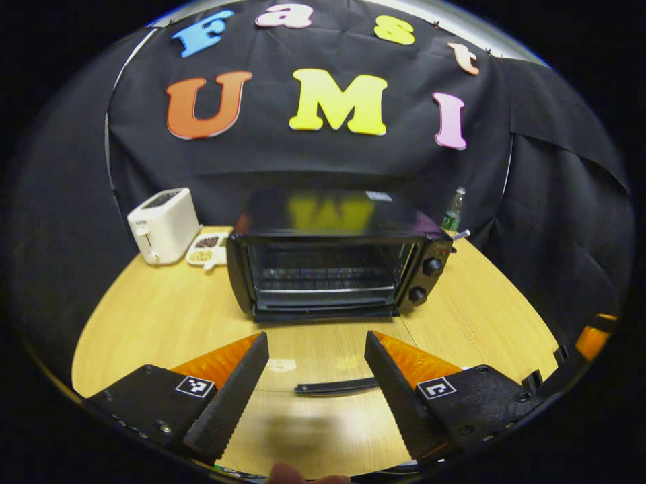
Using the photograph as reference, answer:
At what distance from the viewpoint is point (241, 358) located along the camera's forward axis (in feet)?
0.33

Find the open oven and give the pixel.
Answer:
(326,269)

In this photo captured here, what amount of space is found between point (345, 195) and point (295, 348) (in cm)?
31.9

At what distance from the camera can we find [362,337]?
32.0cm

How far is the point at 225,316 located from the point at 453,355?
0.41m

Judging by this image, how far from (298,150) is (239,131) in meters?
0.20

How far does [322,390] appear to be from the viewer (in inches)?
8.72

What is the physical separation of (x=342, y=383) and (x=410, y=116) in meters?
0.86

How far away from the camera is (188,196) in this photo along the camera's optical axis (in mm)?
499

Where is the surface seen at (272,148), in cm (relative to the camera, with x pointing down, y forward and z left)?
(-33.7, 60.8, 16.0)

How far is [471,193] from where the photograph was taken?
2.455 ft

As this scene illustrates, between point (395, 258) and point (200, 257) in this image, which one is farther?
point (200, 257)

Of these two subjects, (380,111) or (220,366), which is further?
(380,111)

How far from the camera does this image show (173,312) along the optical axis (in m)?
0.31

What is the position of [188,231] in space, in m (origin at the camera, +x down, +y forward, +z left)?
(-0.034, 0.505, 0.366)

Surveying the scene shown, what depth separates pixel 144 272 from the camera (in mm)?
389

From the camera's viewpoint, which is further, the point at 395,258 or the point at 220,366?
the point at 395,258

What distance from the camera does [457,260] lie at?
0.53m
